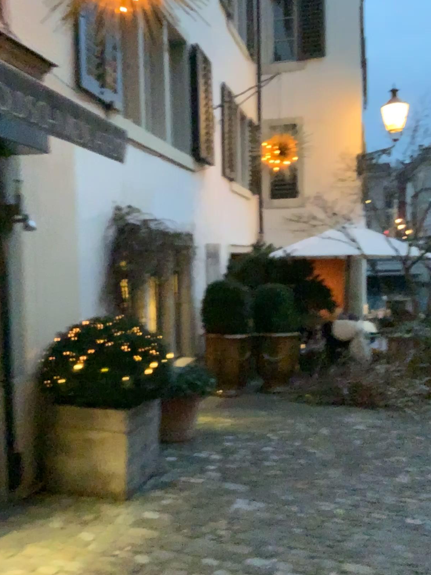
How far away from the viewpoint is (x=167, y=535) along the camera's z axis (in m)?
3.00

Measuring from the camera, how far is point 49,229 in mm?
3949

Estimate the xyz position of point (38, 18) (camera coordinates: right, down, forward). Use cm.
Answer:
(-114, -174, 370)

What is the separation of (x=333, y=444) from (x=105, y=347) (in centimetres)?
235

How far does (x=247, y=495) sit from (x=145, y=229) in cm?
229

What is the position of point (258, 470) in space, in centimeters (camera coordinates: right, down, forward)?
(31, 132, 411)

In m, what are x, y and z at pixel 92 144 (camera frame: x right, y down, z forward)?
(-0.62, -0.72, 2.85)

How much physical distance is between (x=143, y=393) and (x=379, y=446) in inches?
89.9

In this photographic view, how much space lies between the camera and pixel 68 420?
11.8ft

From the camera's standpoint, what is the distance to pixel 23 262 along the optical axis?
3621mm

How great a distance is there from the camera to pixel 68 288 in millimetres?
4216

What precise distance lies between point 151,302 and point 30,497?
191cm

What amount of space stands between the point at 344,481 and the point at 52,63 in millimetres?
3460

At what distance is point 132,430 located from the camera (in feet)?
12.1

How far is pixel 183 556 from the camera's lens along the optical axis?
2766 millimetres

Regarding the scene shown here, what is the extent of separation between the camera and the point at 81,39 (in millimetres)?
4270

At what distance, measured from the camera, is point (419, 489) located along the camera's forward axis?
3796mm

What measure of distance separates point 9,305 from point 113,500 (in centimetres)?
136
